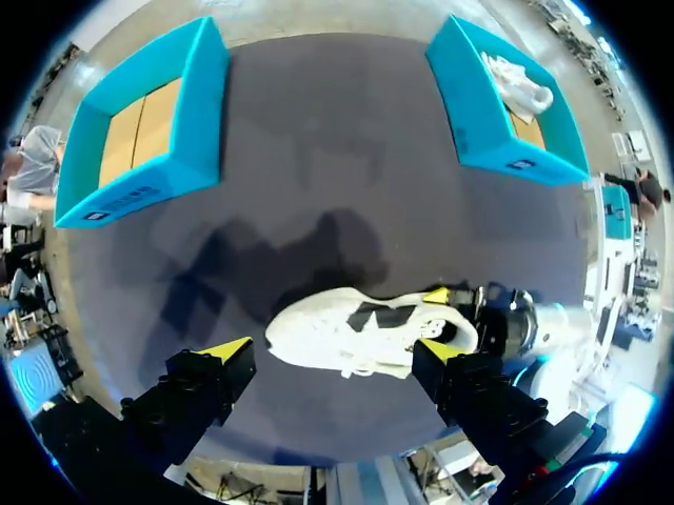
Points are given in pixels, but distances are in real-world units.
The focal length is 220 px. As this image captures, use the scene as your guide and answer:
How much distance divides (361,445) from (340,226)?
0.474 meters

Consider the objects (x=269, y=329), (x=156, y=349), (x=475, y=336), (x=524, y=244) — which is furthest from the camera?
(x=524, y=244)

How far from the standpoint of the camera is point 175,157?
17.5 centimetres

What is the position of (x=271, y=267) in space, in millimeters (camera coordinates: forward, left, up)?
(320, 95, -15)

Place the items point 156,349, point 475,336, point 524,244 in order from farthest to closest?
point 524,244 → point 156,349 → point 475,336

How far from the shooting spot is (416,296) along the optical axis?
33.2cm

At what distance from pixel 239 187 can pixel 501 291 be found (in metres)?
0.518

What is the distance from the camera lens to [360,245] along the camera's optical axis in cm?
32.7

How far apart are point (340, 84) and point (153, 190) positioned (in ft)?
1.140

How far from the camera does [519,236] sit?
0.352 metres

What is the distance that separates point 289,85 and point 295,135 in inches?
4.28

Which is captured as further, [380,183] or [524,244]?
[524,244]

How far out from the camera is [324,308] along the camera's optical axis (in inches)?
11.05

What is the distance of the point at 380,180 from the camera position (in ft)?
1.053

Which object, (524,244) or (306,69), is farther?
(524,244)

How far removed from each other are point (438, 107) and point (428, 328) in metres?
0.395

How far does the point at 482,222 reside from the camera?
0.341 m

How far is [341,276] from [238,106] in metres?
0.336

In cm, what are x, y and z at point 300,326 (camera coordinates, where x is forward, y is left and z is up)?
(27.2, 4.4, -8.8)

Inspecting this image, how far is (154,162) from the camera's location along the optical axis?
0.533 ft

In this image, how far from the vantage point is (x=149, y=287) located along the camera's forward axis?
30.4 cm

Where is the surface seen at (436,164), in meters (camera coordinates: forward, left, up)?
(0.325, -0.171, 0.157)

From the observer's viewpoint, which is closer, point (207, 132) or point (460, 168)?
point (207, 132)
